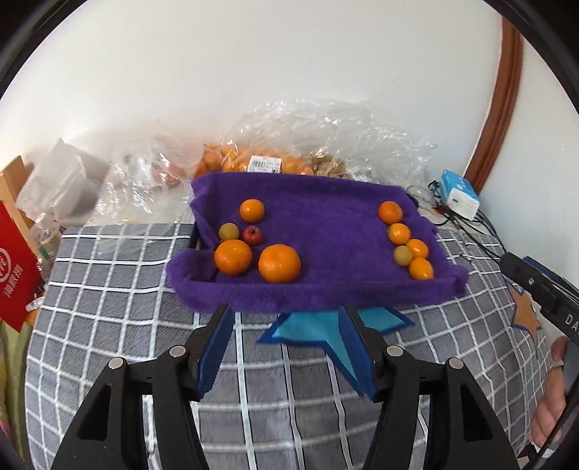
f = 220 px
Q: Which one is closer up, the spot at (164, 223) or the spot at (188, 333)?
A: The spot at (188, 333).
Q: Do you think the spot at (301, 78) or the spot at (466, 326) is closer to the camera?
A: The spot at (466, 326).
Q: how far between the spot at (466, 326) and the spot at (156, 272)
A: 40.3 centimetres.
